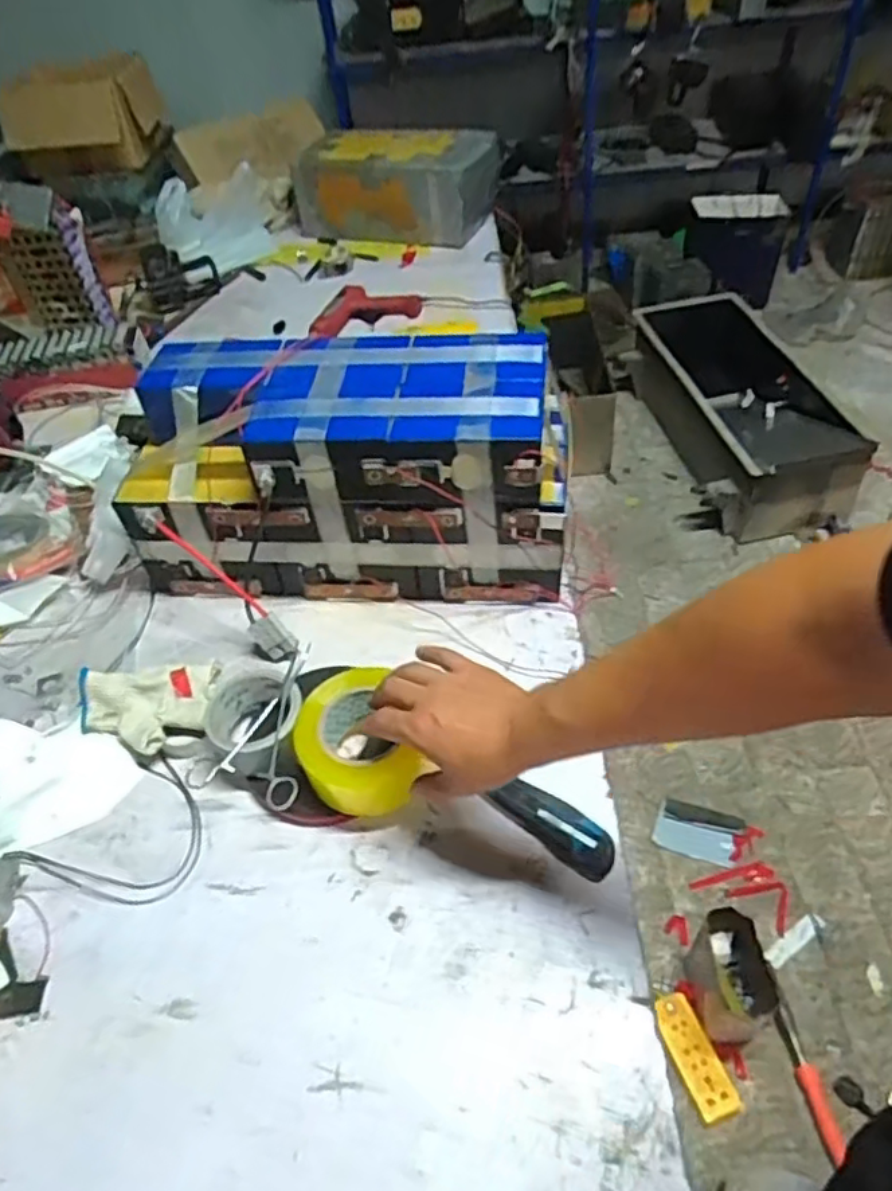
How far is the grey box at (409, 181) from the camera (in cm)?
156.9
